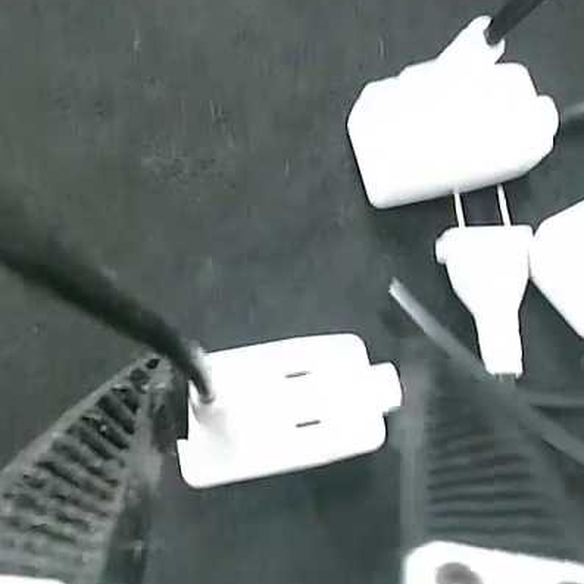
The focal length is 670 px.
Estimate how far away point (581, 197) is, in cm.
19.5
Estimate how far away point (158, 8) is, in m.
0.206
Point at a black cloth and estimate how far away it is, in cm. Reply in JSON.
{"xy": [159, 86], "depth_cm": 19.9}
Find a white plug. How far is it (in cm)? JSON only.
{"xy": [462, 122], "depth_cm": 17.6}
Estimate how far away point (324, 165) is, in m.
0.195
